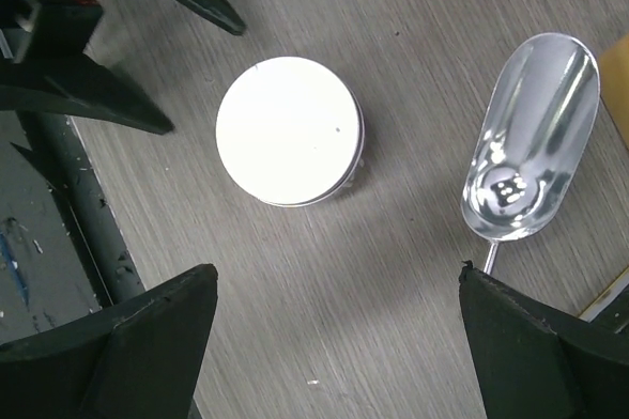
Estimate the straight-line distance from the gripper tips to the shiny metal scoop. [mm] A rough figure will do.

151 mm

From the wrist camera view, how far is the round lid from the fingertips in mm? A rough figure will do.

112 mm

